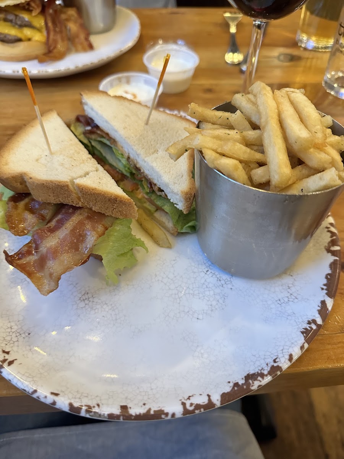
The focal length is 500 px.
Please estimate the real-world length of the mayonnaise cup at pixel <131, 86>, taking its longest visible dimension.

Roughly 0.064 meters.

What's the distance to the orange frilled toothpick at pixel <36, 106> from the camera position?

The orange frilled toothpick at pixel <36, 106> sits about 0.367 meters away.

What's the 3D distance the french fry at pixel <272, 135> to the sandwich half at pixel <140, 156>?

Looks like 0.145 meters.

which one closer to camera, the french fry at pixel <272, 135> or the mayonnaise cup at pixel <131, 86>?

The french fry, by the look of it.

